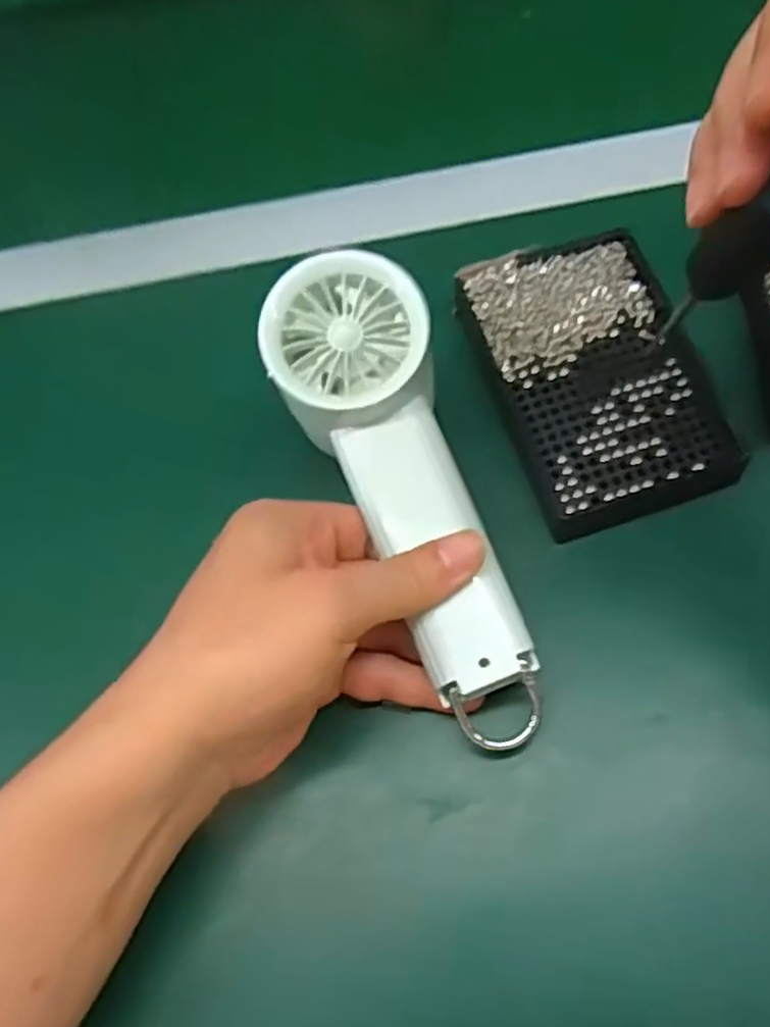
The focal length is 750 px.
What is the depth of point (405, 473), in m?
0.274
